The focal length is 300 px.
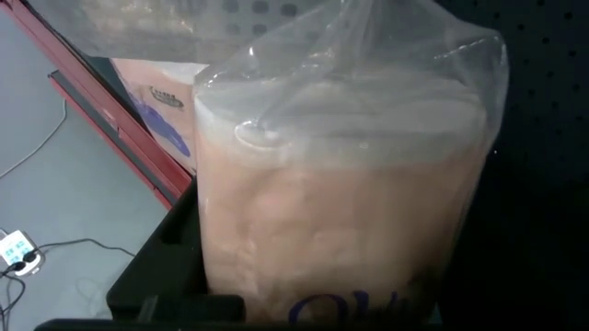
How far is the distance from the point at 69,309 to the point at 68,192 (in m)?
0.48

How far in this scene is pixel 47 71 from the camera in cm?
152.8

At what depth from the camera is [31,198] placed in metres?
1.32

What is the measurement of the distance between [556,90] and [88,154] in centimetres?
161.1

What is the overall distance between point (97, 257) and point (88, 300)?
15.9 centimetres

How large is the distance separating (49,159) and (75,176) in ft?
0.50

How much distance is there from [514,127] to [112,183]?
4.772 ft

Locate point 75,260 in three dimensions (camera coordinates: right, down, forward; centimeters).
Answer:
(-87.9, 38.8, 124.8)

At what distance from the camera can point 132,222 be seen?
1299mm

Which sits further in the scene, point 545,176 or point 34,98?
point 34,98

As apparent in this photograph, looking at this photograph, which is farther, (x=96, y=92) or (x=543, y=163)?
(x=96, y=92)

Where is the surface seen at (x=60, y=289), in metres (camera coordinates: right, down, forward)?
(-0.909, 0.488, 1.210)

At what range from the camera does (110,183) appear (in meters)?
1.35

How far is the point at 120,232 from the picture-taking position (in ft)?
4.22

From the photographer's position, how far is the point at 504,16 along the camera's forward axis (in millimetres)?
292

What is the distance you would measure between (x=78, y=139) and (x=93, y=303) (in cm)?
73.0

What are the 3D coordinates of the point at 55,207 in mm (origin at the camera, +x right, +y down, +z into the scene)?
(-1007, 179, 1312)

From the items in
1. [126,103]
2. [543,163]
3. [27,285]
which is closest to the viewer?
[543,163]

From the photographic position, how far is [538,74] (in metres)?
0.30

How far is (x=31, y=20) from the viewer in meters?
0.55

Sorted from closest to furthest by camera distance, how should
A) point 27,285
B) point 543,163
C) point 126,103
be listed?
point 543,163 → point 126,103 → point 27,285

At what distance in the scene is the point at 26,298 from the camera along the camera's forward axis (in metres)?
1.19
